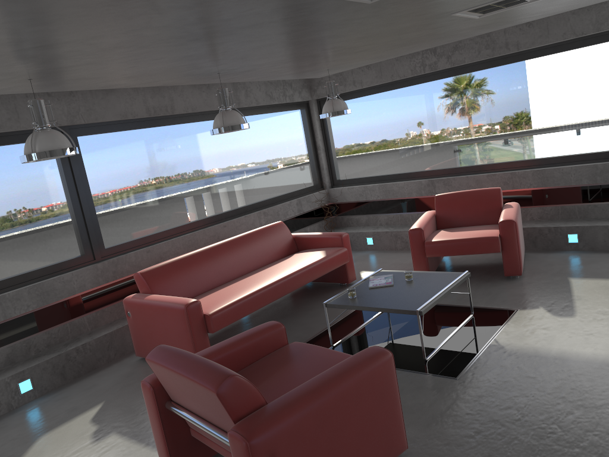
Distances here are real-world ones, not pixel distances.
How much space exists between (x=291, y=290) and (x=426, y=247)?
64.0 inches

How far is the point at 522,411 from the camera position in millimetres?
3302

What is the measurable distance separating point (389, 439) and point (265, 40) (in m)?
2.82

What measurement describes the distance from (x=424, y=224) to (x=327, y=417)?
3.90m

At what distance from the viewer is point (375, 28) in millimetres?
4212

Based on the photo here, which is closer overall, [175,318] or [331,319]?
[175,318]

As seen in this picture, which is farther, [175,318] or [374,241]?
[374,241]

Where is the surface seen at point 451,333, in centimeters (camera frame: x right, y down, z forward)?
(129, 92, 464)

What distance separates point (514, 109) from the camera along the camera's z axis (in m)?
6.92

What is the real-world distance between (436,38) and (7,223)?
4.68m

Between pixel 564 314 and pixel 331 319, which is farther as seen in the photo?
pixel 331 319

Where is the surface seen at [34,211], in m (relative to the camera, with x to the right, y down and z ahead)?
(-2.75, -0.17, 5.37)

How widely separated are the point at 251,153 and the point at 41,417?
4506 millimetres

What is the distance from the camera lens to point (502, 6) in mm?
4282

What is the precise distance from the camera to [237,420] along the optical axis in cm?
251

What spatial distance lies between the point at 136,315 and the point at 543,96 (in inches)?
217

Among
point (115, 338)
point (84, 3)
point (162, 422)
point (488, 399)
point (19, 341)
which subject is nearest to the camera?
point (84, 3)

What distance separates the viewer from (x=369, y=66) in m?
7.86

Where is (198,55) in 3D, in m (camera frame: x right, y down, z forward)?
(-0.80, -1.30, 3.97)

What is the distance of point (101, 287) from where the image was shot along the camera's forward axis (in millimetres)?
5744

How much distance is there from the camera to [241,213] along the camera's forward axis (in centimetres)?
751

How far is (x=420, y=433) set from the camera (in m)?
3.27

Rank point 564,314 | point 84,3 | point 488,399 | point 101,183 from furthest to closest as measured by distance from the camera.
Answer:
point 101,183
point 564,314
point 488,399
point 84,3
